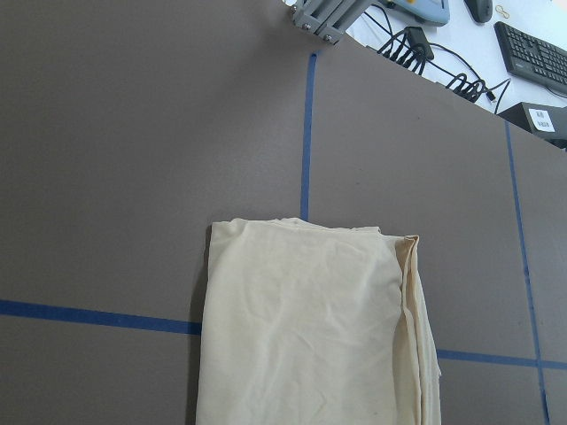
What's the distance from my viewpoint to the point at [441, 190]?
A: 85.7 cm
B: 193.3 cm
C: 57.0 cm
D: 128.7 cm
C
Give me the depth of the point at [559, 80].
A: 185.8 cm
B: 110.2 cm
B
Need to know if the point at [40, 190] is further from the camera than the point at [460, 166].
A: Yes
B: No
B
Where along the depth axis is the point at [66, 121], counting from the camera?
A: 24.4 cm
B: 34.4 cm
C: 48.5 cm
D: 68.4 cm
B
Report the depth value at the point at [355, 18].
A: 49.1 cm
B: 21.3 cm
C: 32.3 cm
A
